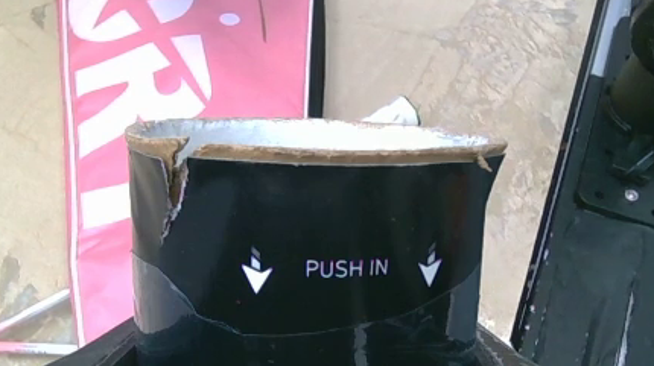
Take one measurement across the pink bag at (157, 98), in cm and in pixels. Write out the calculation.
Actual size: about 19.0 cm
Edges: (66, 98), (321, 98)
Apparent size = 321 - 66 = 255 px
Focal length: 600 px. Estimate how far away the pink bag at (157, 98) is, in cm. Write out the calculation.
Depth = focal length * actual size / apparent size = 600 * 19.0 / 255 = 44.7 cm
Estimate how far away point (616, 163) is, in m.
0.432
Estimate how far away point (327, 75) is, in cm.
48.2
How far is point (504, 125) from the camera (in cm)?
46.4
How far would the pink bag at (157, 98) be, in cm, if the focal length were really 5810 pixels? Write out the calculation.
Depth = focal length * actual size / apparent size = 5810 * 19.0 / 255 = 432.9 cm
